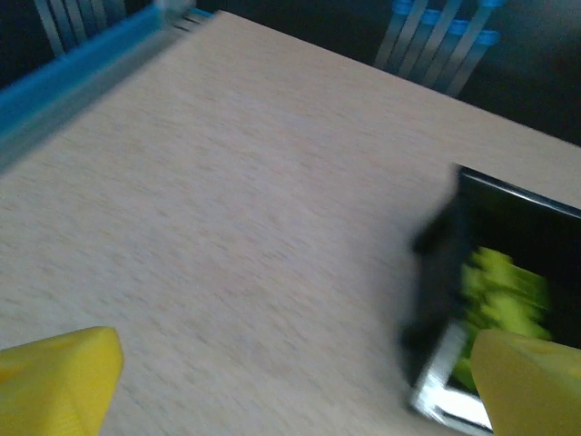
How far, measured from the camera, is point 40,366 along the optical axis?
0.069 meters

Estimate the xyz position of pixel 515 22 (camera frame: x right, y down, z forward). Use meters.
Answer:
(0.269, -0.233, 0.418)

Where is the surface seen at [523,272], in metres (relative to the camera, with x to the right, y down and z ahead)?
(0.195, 0.046, 0.293)

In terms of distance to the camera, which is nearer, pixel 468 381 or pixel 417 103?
pixel 468 381

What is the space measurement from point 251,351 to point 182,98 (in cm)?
28.3

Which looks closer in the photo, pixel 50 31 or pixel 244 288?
pixel 244 288

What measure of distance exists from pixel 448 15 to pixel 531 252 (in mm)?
311

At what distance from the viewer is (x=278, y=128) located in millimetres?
389

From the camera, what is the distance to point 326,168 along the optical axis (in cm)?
36.5

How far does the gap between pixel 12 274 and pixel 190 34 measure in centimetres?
40.7

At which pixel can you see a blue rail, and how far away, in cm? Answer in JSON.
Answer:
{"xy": [83, 64], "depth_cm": 42.8}

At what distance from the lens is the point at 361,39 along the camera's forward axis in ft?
1.615

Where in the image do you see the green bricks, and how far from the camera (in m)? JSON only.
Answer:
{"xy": [504, 282], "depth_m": 0.277}

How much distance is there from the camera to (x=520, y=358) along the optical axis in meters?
0.074

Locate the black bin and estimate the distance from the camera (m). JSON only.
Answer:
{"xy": [436, 272], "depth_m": 0.262}

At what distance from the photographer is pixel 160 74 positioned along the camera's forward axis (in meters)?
0.408

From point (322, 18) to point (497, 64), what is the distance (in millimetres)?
240

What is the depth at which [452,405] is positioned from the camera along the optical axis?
20.8 centimetres

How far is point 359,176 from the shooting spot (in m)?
0.367
